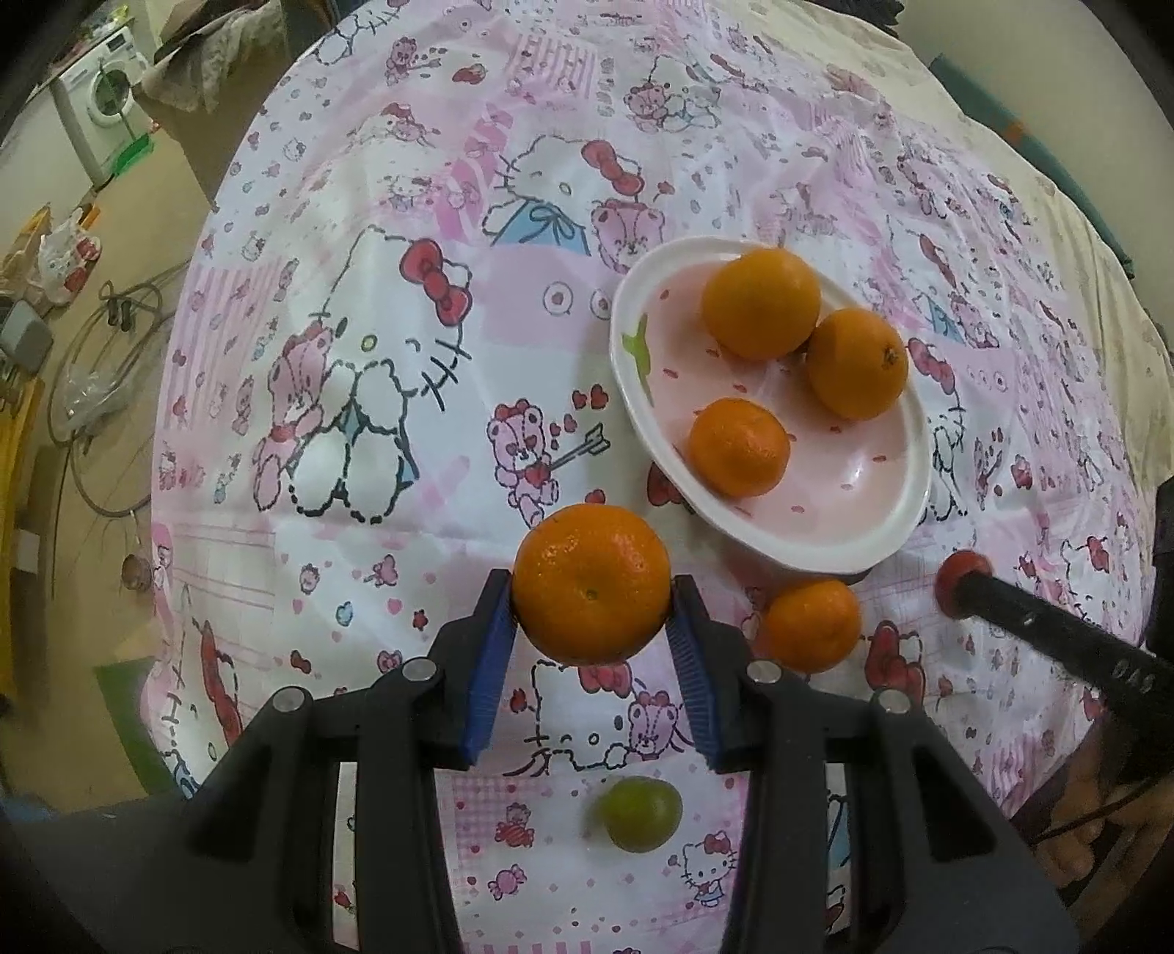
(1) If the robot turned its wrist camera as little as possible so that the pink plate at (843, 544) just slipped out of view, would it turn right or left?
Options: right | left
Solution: left
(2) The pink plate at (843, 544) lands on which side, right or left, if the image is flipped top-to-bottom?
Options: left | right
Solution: right
